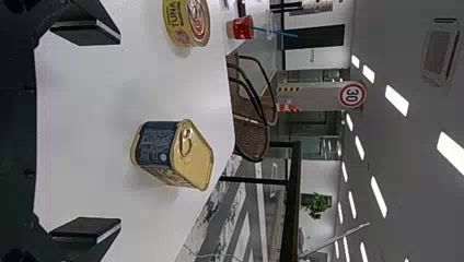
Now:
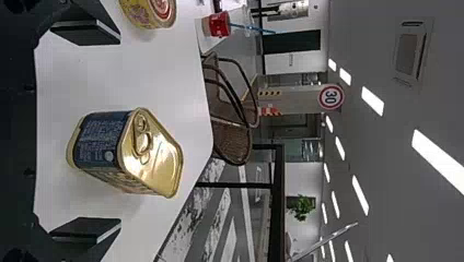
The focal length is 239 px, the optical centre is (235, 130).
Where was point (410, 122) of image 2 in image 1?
[437, 124]
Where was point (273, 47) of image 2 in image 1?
[294, 42]
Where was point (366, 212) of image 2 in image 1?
[383, 214]
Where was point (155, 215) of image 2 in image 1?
[188, 204]
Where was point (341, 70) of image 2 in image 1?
[365, 67]
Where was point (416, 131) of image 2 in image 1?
[442, 134]
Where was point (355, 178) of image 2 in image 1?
[374, 179]
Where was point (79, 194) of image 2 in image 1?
[137, 185]
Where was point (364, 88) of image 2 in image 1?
[389, 87]
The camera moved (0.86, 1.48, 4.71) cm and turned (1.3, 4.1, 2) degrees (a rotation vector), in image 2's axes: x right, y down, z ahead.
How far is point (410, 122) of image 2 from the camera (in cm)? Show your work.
Match in image 1: (437, 124)
Lens distortion: small
Without the rotation = (437, 124) rotated by (-1.3, -4.1, -2) degrees = (409, 123)
Disparity in x = 409 - 410 = -1 px, too small to triangulate
Depth by eye ≈ 329.6 cm
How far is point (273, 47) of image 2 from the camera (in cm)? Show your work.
Match in image 1: (294, 42)
Lens distortion: small
Without the rotation = (294, 42) rotated by (-1.3, -4.1, -2) degrees = (273, 48)
Disparity in y = 48 - 47 = 1 px, too small to triangulate
Depth by eye ≈ 780.3 cm
